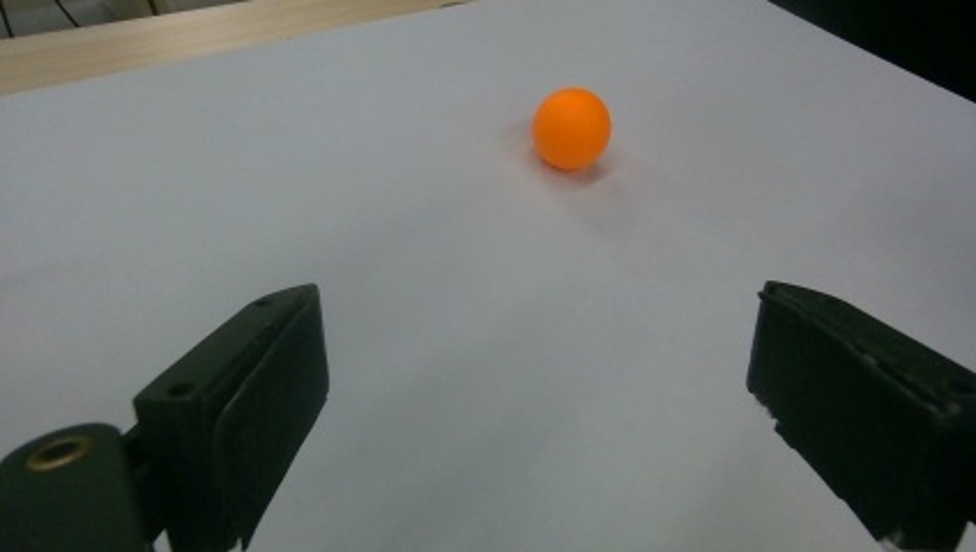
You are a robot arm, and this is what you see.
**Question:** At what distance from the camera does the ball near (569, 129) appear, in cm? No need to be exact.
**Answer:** I'd say 24 cm.

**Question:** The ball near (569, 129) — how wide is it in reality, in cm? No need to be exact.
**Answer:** I'd put it at 4 cm.

